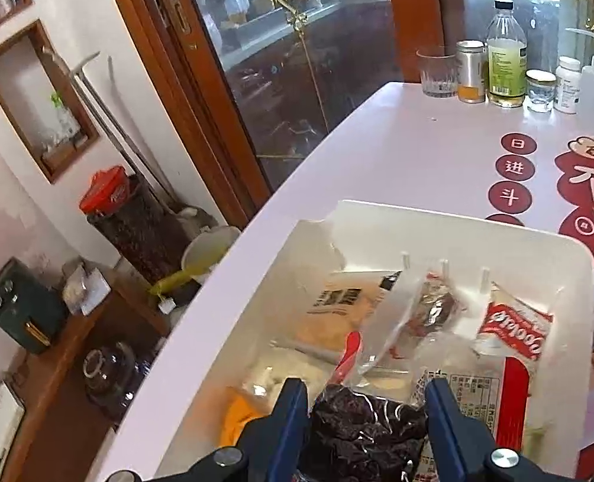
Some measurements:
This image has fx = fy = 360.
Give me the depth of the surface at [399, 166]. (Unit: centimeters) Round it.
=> 49
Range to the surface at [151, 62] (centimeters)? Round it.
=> 99
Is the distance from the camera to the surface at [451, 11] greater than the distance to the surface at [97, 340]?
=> No
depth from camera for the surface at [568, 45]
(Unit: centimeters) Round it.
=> 45
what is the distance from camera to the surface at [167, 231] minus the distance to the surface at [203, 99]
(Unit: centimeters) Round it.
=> 25
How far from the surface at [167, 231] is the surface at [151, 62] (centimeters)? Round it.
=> 64
